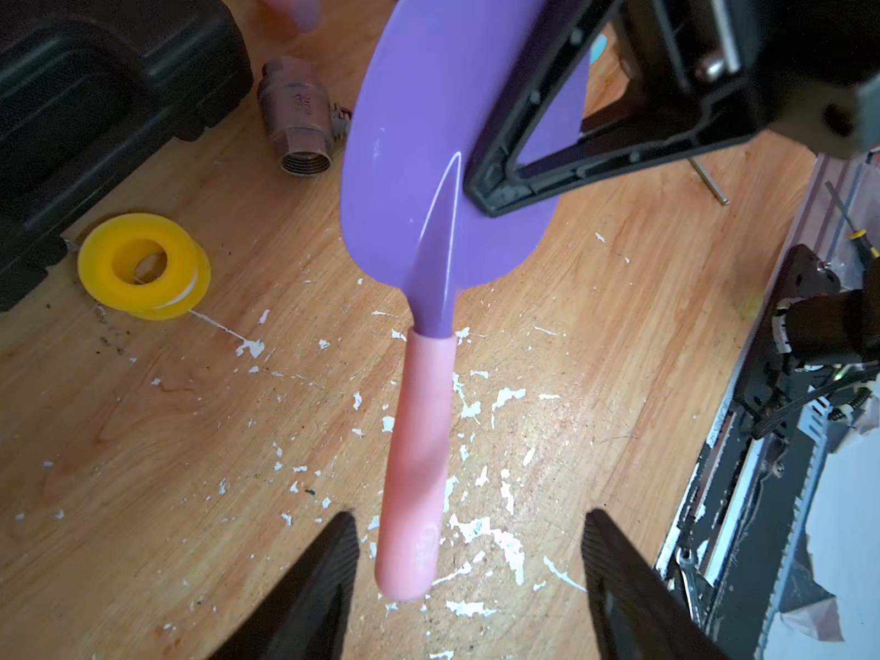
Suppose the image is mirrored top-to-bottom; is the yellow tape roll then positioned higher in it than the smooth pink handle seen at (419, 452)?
no
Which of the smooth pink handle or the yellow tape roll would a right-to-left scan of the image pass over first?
the smooth pink handle
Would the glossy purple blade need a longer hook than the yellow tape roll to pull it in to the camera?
no
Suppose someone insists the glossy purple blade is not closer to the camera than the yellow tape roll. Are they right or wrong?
wrong
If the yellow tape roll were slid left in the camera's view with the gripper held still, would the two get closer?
no
